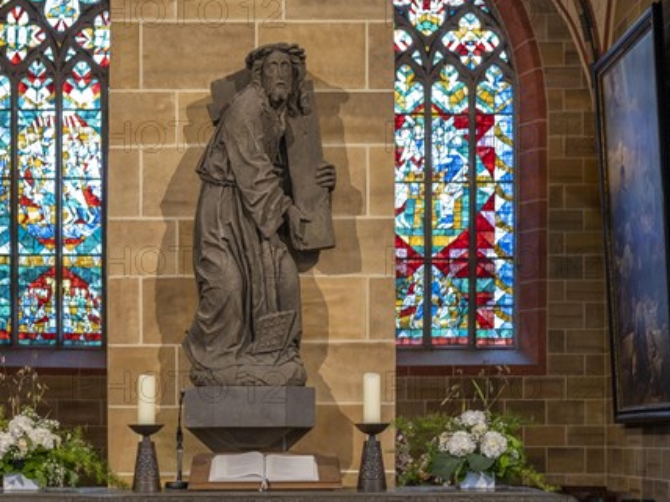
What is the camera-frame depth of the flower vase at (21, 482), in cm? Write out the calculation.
Edges: (2, 487), (40, 487)
True size parallel to the image plane ≈ 16.7 cm
Apparent size = 40 − 2 = 38 px
Focal length ≈ 1930 px
Depth = focal length × true size / apparent size = 1930 × 16.7 / 38 = 848.2 cm
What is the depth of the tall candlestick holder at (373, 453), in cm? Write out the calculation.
Edges: (372, 423), (372, 492)
True size parallel to the image plane ≈ 30.2 cm
Apparent size = 492 − 423 = 69 px
Depth = focal length × true size / apparent size = 1930 × 30.2 / 69 = 844.7 cm
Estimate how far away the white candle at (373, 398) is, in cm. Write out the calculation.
Edges: (372, 372), (372, 423)
True size parallel to the image plane ≈ 22.4 cm
Apparent size = 423 − 372 = 51 px
Depth = focal length × true size / apparent size = 1930 × 22.4 / 51 = 847.7 cm
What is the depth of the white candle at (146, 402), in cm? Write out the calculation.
Edges: (146, 373), (146, 425)
True size parallel to the image plane ≈ 22.4 cm
Apparent size = 425 − 373 = 52 px
Depth = focal length × true size / apparent size = 1930 × 22.4 / 52 = 831.4 cm
